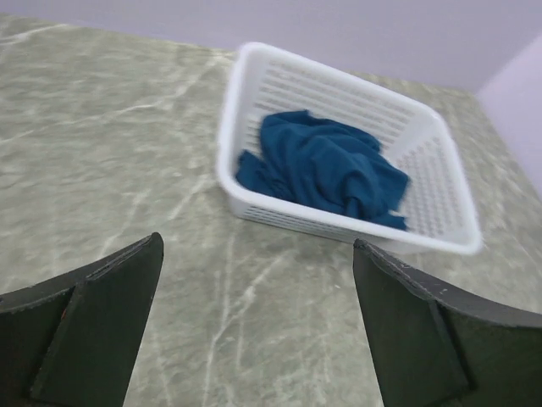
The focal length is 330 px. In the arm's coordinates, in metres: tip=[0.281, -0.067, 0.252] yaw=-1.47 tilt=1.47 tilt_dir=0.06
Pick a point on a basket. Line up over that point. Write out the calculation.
Basket: at (272, 80)
Going straight down, the gripper lands at: (184, 343)
Gap right in the image ≈ 0.064 m
Gap up in the image ≈ 0.360 m
Image right, in the arm's axes = (cos(yaw), sin(yaw)) = (cos(-1.47), sin(-1.47)) = (0.101, -0.995)
Image up, in the arm's axes = (-sin(yaw), cos(yaw)) = (0.995, 0.101)
Move = gap right × image right + gap up × image up = 0.064 × (0.101, -0.995) + 0.360 × (0.995, 0.101) = (0.365, -0.027) m
Goal = tip + move = (0.281, -0.067) + (0.365, -0.027) = (0.646, -0.094) m
Length of the move = √(0.365² + (-0.027)²) = 0.366 m
Lined up before the move (within 0.02 m)? 0.366 ≥ 0.02, so no
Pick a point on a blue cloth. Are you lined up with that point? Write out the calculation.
Blue cloth: at (324, 164)
Going straight down, the gripper lands at: (184, 343)
Gap right in the image ≈ 0.122 m
Gap up in the image ≈ 0.190 m
Image right, in the arm's axes = (cos(yaw), sin(yaw)) = (cos(-1.47), sin(-1.47)) = (0.101, -0.995)
Image up, in the arm's axes = (-sin(yaw), cos(yaw)) = (0.995, 0.101)
Move = gap right × image right + gap up × image up = 0.122 × (0.101, -0.995) + 0.190 × (0.995, 0.101) = (0.201, -0.102) m
Goal = tip + move = (0.281, -0.067) + (0.201, -0.102) = (0.482, -0.169) m
Length of the move = √(0.201² + (-0.102)²) = 0.225 m
Lined up (within 0.02 m)? 0.225 ≥ 0.02, so no
